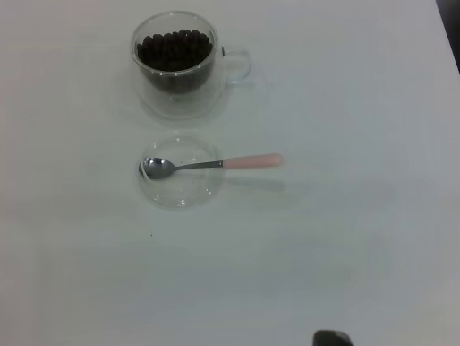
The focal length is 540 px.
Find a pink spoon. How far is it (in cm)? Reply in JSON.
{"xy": [156, 168], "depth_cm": 55.3}
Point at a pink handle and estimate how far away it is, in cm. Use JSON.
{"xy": [268, 160], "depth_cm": 50.5}
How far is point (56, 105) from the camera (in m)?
0.604
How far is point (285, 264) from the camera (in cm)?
50.5
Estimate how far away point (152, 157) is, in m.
0.568
